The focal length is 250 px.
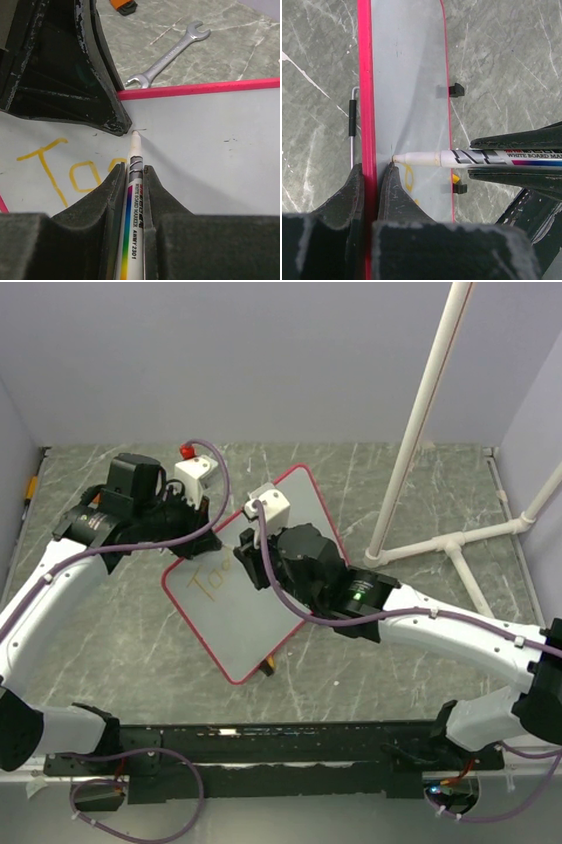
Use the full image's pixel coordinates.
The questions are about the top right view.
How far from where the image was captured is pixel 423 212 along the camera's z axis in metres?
0.081

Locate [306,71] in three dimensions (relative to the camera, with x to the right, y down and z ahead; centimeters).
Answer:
(-16.6, -9.8, 34.2)

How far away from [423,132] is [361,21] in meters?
0.114

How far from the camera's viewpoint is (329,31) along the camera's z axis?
0.356 m

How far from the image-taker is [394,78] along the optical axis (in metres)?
0.159

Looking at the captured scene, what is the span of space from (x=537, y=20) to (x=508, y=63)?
4.22 inches

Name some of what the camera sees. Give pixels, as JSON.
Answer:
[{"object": "thin wire", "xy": [352, 114]}]

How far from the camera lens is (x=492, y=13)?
1.491 ft

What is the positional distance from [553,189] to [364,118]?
0.296 ft

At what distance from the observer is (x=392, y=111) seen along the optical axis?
0.498 ft

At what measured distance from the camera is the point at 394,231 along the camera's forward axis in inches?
1.26

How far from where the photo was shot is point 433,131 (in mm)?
267

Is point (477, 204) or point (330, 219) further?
point (477, 204)

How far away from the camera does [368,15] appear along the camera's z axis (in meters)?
0.125

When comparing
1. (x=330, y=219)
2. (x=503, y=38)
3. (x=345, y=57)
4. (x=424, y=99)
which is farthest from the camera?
(x=503, y=38)

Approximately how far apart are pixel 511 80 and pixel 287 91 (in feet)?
1.199

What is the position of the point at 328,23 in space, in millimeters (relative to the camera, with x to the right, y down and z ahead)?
(-138, -172, 356)

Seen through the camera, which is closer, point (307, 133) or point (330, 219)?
point (330, 219)
